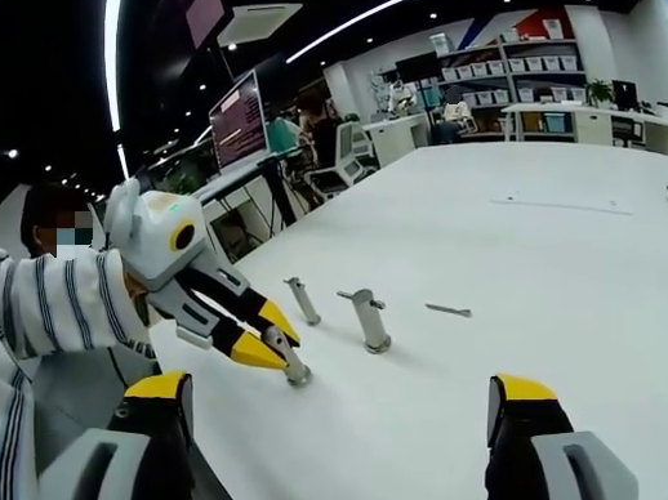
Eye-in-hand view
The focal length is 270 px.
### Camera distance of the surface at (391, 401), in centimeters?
approximately 19.9 cm

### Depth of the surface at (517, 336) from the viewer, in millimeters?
approximately 202 mm

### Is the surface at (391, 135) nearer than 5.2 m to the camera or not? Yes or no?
yes

